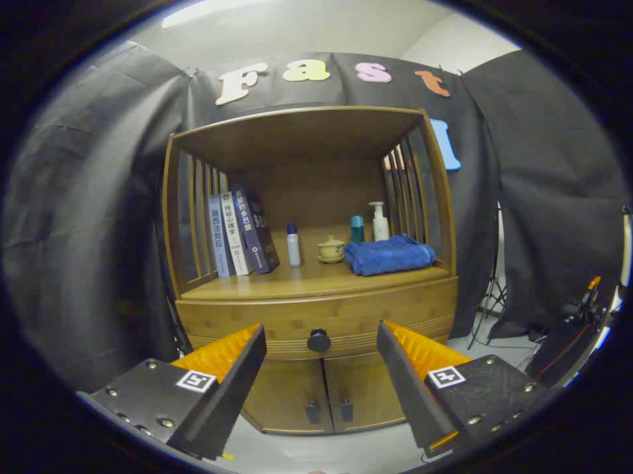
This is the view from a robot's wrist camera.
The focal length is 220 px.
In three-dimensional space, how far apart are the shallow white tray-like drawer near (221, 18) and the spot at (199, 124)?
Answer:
I'd need a view that shows the shallow white tray-like drawer, and this one doesn't.
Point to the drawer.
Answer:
(269, 321)
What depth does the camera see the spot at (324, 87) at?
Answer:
770 millimetres
